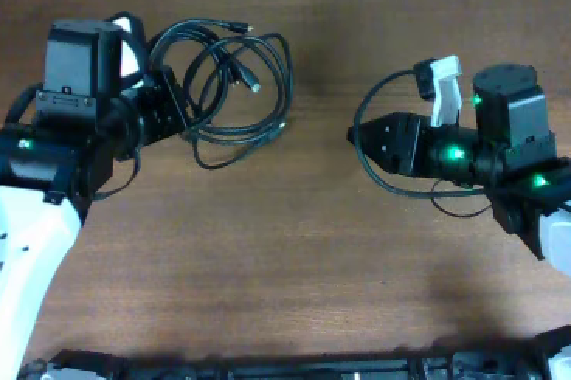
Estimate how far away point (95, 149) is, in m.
0.532
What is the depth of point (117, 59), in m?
0.593
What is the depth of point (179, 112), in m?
0.673
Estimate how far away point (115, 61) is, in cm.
59.1
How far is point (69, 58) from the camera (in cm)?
55.6
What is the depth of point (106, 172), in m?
0.562
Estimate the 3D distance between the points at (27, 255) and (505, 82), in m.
0.434
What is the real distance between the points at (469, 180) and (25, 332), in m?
0.442
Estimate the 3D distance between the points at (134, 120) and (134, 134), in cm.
1.3
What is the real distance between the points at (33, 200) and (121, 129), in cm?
13.8
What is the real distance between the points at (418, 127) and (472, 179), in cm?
7.4
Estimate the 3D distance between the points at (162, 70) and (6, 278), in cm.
26.2
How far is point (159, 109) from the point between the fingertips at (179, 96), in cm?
10.3
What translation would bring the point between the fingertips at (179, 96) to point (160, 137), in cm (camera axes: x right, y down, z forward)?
-0.4, 4.0, -9.6
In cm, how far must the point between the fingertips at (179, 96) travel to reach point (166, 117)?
10.5
